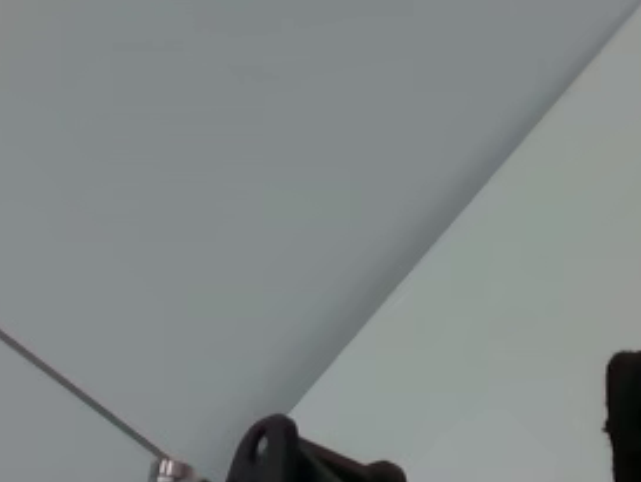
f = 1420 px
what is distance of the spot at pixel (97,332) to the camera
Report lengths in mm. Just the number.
712
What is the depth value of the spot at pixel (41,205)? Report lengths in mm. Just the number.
684
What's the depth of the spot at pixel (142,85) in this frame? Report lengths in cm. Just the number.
68.5
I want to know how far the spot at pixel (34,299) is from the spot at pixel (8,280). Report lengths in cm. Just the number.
1.6
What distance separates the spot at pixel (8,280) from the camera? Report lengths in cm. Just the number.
68.9
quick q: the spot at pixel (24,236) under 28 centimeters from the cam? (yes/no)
no
